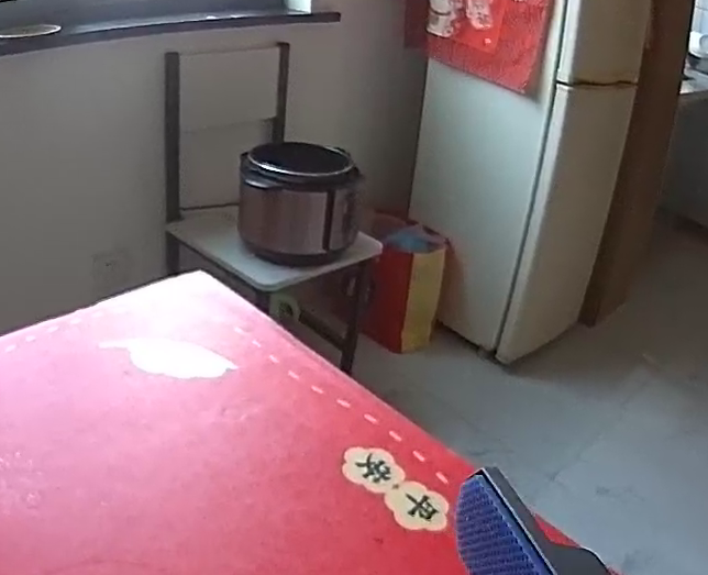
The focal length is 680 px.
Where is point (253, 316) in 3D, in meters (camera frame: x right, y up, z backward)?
(-0.113, -0.032, -0.759)

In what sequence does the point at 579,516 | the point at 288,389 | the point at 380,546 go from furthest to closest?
the point at 579,516, the point at 288,389, the point at 380,546

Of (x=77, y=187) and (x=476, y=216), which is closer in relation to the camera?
(x=77, y=187)

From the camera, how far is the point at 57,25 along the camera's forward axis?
129.5 cm

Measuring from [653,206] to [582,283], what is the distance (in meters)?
0.48

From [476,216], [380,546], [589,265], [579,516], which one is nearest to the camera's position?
[380,546]

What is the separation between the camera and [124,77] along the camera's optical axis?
1.39 m

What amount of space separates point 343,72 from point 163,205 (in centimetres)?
66.4

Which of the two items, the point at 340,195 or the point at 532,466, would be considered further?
the point at 532,466

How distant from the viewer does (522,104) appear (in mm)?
1717

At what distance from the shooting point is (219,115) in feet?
5.31

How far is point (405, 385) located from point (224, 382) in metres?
1.30

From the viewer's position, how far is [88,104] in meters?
1.35

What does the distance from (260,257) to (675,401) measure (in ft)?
4.68

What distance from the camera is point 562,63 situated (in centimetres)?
159.7

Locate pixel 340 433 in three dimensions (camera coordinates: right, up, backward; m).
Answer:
(-0.010, -0.132, -0.610)

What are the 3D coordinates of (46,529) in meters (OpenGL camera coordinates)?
(-0.230, -0.188, -0.459)

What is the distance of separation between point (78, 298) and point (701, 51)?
3445mm

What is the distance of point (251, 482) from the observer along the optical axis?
1.778 ft

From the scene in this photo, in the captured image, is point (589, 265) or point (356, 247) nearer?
point (356, 247)

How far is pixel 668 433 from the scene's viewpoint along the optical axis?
1863mm

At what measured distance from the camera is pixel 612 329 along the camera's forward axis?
2.35 metres

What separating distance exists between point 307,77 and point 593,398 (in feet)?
4.09
